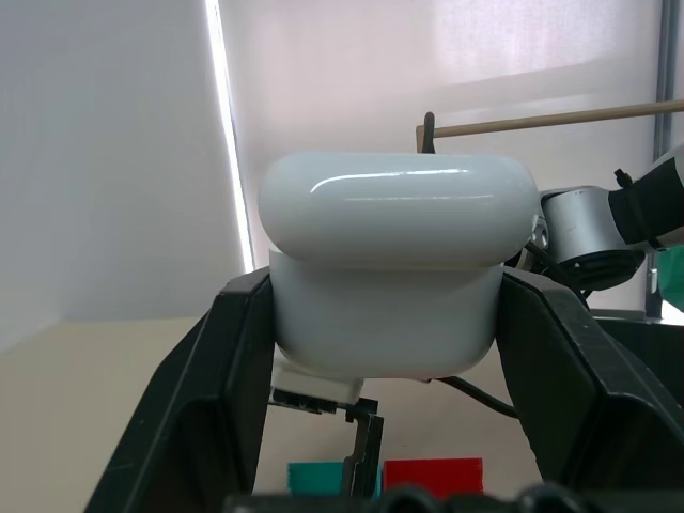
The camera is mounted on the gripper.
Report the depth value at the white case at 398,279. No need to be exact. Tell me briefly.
About 85 mm.
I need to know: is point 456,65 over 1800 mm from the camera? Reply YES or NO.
NO
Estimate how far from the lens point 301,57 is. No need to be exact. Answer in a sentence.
It's 982 mm away.
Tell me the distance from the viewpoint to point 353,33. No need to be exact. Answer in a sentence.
It's 944 mm away.
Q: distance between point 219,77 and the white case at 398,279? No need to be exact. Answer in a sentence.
I get 1064 mm.
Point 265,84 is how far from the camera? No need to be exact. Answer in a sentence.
Its depth is about 1022 mm.
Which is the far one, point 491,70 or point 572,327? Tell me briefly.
Point 491,70, by depth.
